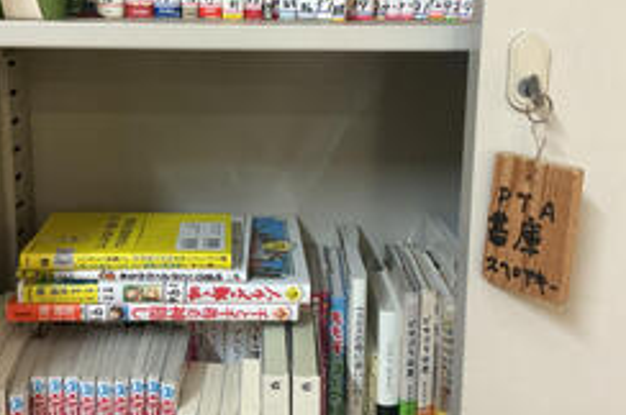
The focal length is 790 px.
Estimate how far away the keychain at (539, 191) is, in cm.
53.6
